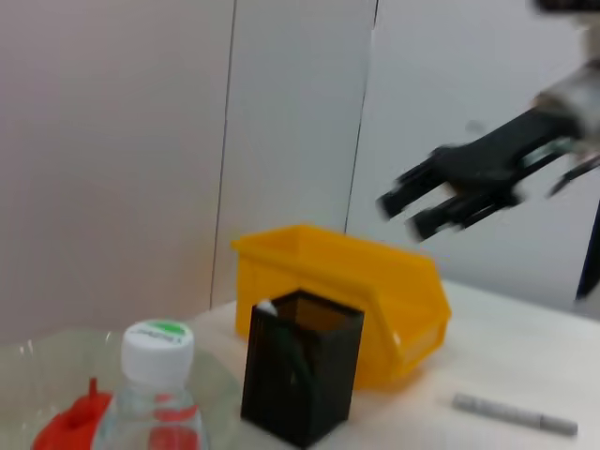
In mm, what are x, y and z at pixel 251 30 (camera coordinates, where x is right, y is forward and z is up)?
(-50, 678, 233)

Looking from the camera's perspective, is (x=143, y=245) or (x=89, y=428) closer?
(x=89, y=428)

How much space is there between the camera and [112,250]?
56.2 centimetres

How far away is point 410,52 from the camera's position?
978 millimetres

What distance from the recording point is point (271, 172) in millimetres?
790

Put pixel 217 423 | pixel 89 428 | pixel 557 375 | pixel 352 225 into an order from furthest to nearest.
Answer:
1. pixel 352 225
2. pixel 557 375
3. pixel 217 423
4. pixel 89 428

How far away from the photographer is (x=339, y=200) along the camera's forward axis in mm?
1026

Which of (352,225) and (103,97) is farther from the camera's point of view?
(352,225)

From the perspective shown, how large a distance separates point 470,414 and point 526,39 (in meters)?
0.62

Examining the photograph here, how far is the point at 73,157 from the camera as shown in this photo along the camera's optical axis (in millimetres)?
498

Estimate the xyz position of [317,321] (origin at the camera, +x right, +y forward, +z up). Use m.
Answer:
(0.022, 0.527, -0.087)

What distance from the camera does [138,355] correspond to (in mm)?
253

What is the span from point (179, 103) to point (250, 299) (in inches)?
8.89

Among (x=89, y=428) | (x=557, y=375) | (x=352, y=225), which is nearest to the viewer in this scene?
(x=89, y=428)

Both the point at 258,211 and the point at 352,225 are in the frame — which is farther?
the point at 352,225

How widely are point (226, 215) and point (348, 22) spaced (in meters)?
0.39

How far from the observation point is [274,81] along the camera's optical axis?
74.3cm

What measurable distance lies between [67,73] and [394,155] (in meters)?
0.65

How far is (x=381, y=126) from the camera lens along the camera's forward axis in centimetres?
101.7

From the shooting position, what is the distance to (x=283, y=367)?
18.46 inches

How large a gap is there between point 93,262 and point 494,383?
437mm

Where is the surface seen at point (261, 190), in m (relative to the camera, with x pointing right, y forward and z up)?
(-0.045, 0.775, 0.050)

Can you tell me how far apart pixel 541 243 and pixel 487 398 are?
16.86 inches
